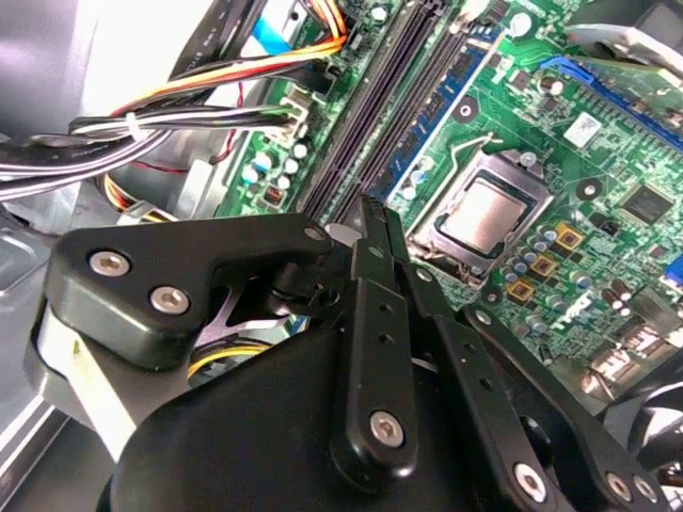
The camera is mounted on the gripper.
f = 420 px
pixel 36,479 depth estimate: 0.192m
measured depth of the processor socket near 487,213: 0.209m
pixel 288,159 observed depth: 0.196m
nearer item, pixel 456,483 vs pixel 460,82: pixel 456,483
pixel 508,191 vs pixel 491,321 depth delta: 0.079m
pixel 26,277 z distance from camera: 0.159m
